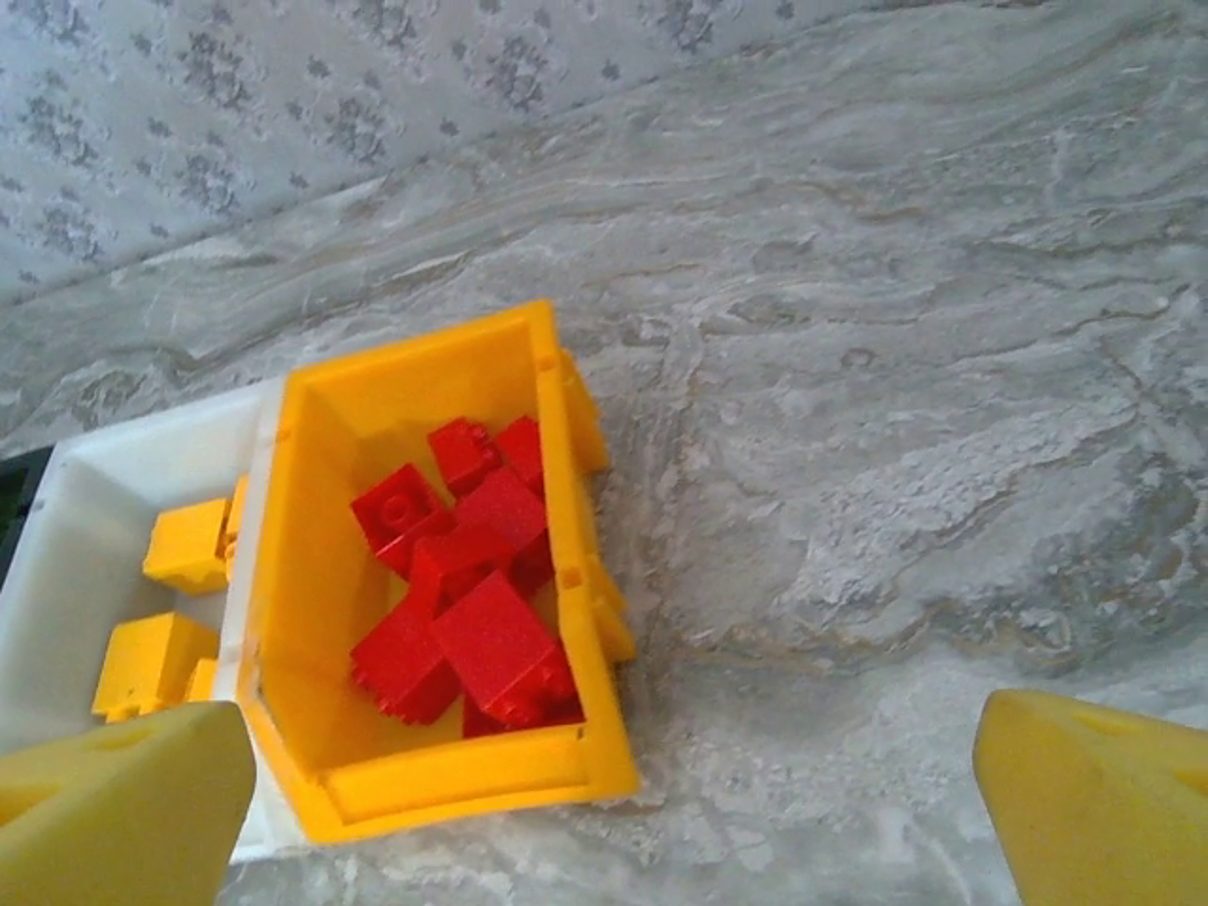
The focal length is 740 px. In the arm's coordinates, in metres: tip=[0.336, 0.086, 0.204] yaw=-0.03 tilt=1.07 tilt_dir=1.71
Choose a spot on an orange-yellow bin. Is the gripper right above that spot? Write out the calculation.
Orange-yellow bin: pixel (455, 778)
Where the gripper would land: (780, 866)
Error right in the image ~ -0.099 m
Error up in the image ~ 0.027 m
Image right, in the arm's axes = (cos(yaw), sin(yaw)) = (cos(-0.03), sin(-0.03)) = (1.000, -0.030)
Image up, in the arm's axes = (-sin(yaw), cos(yaw)) = (0.030, 1.000)
Move = error right * image right + error up * image up = -0.099 * (1.000, -0.030) + 0.027 * (0.030, 1.000) = (-0.098, 0.030) m
New position = tip + move = (0.336, 0.086) + (-0.098, 0.030) = (0.238, 0.116) m
Length of the move = sqrt((-0.098)**2 + 0.030**2) = 0.102 m
Lined up (within 0.02 m)? 0.102 >= 0.02, so no
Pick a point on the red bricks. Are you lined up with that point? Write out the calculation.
Red bricks: pixel (474, 604)
Where the gripper would land: (780, 866)
Error right in the image ~ -0.087 m
Error up in the image ~ 0.079 m
Image right, in the arm's axes = (cos(yaw), sin(yaw)) = (cos(-0.03), sin(-0.03)) = (1.000, -0.030)
Image up, in the arm's axes = (-sin(yaw), cos(yaw)) = (0.030, 1.000)
Move = error right * image right + error up * image up = -0.087 * (1.000, -0.030) + 0.079 * (0.030, 1.000) = (-0.085, 0.082) m
New position = tip + move = (0.336, 0.086) + (-0.085, 0.082) = (0.251, 0.168) m
Length of the move = sqrt((-0.085)**2 + 0.082**2) = 0.118 m
Lined up (within 0.02 m)? 0.118 >= 0.02, so no
